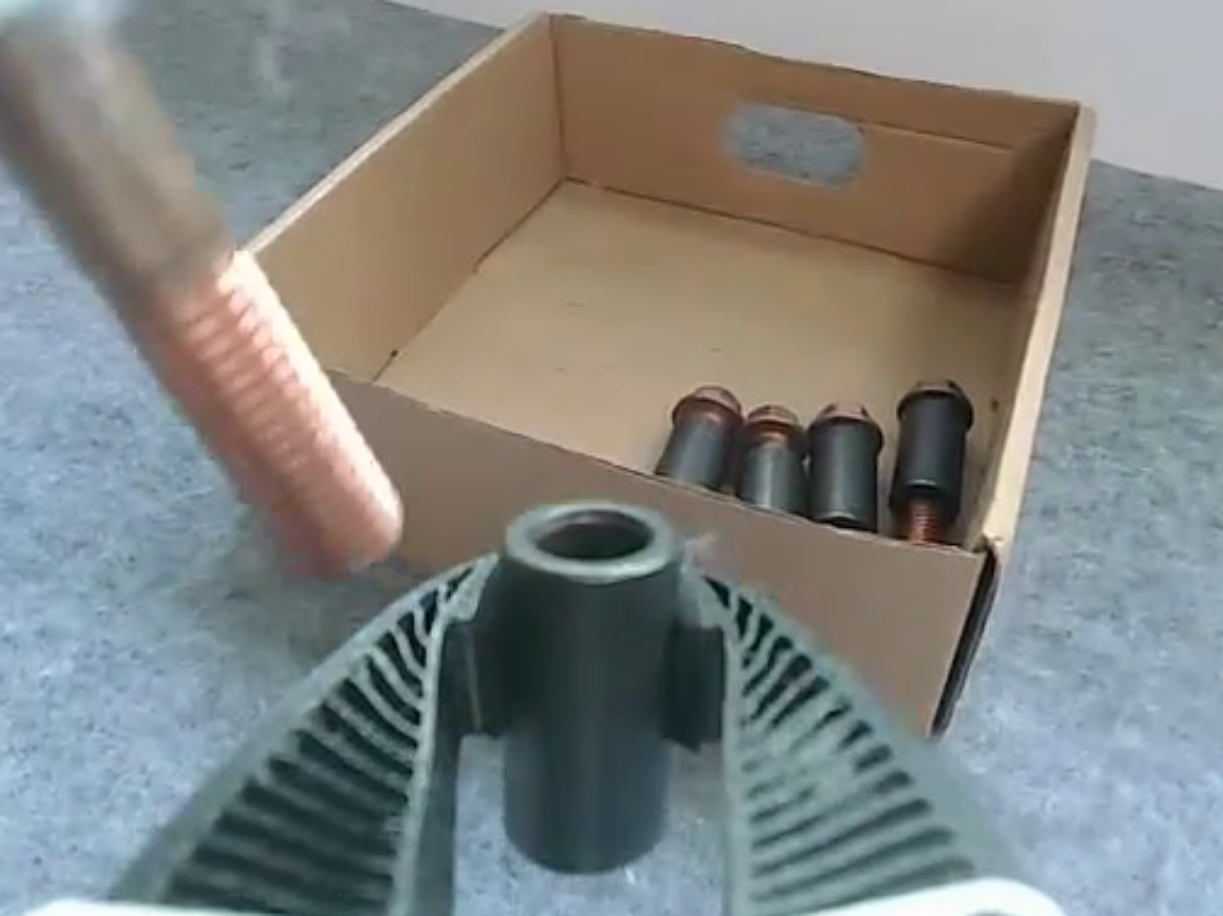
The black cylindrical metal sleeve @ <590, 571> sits 10.4 cm from the camera.
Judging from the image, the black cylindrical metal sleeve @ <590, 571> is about 3.9 cm long.
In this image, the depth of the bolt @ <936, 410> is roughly 28.7 cm.
